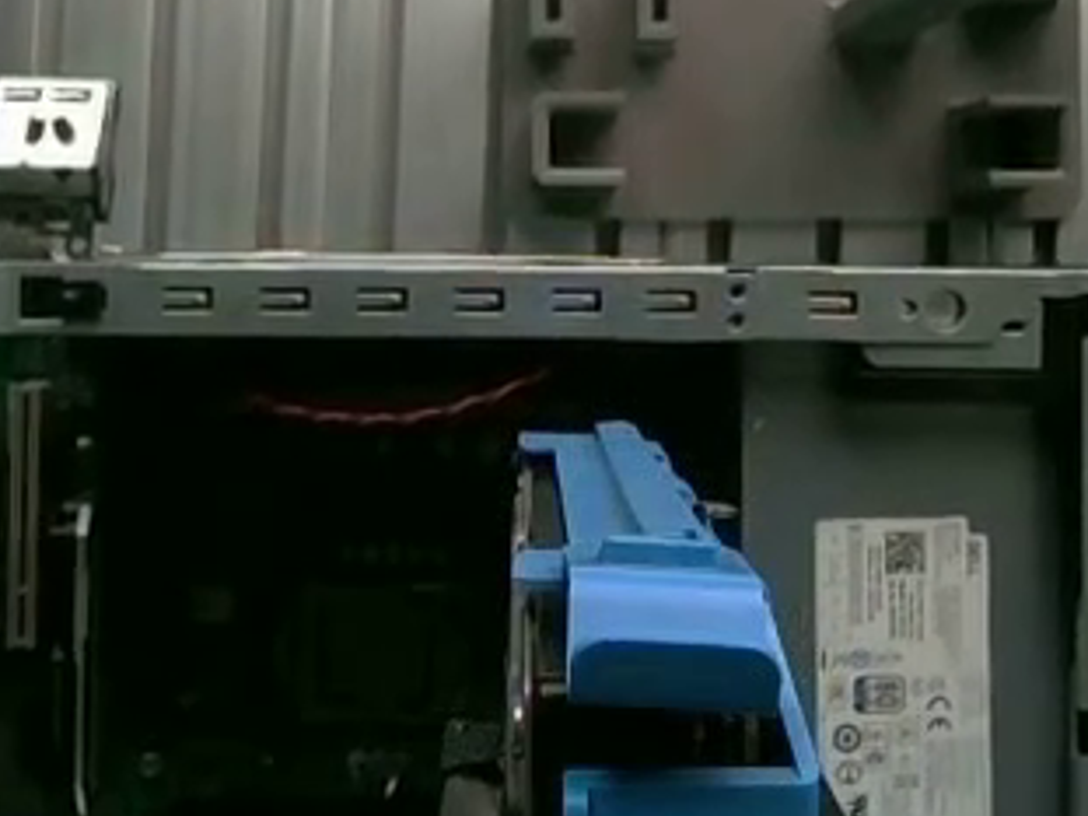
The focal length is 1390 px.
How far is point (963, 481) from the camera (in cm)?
33.5
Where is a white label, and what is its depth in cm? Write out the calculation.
Pixel: (897, 579)
Opposite edges: (816, 682), (988, 679)
Apparent span = sqrt((988 - 816)**2 + (682 - 679)**2) = 172 px
Physical span ~ 4.2 cm
Distance from the camera = focal length * physical span / apparent span = 1390 * 4.2 / 172 = 33.9 cm
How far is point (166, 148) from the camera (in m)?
0.48
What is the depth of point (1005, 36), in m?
0.49
